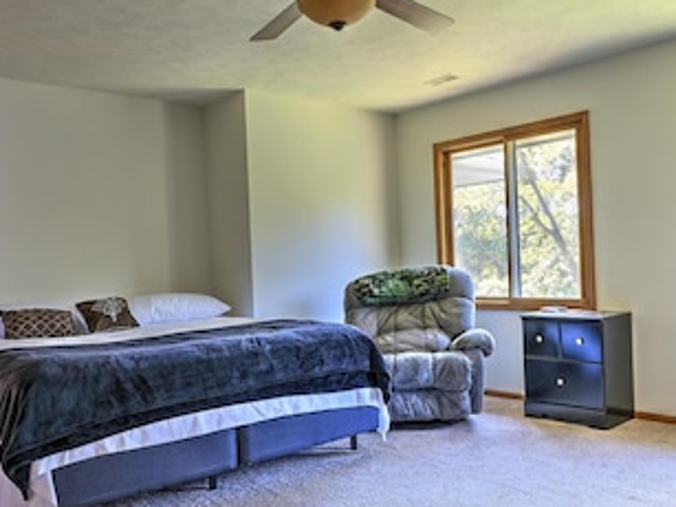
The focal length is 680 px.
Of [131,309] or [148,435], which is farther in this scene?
[131,309]

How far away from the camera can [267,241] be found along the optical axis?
5553mm

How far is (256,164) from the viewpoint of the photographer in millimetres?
5526

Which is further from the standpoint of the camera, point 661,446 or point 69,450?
point 661,446

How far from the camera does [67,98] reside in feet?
17.6

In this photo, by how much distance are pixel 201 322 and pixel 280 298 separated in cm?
87

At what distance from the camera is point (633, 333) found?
4638mm

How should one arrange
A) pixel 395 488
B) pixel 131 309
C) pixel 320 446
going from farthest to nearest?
1. pixel 131 309
2. pixel 320 446
3. pixel 395 488

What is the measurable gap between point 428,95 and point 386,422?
2.96 m

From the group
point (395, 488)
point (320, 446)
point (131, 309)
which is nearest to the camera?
point (395, 488)

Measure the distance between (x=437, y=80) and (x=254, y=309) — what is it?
2.32 m

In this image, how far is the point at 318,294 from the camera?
5.88 meters

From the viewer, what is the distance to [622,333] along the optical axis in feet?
15.0

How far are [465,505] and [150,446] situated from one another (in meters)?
1.52

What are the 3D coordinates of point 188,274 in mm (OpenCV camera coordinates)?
(-1256, 183, 5921)

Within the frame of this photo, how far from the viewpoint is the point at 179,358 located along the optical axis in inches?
137

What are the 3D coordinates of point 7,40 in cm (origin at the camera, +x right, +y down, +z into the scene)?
(-194, -126, 423)

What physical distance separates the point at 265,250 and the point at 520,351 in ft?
7.39

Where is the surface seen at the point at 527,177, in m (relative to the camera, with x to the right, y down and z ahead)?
(1.58, -0.63, 5.48)

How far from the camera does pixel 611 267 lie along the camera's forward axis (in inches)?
188

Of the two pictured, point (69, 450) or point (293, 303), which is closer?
point (69, 450)

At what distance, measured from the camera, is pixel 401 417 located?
15.3 ft

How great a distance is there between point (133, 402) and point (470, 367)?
2337mm
